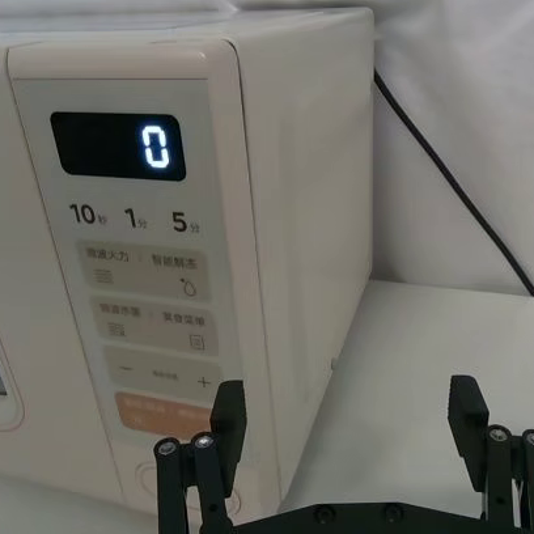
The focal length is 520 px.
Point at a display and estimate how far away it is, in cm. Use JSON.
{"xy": [97, 144], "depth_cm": 18.7}
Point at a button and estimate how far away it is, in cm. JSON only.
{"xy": [185, 377], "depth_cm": 22.5}
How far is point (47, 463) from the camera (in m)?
0.283
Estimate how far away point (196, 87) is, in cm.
16.8
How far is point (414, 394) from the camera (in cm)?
37.5
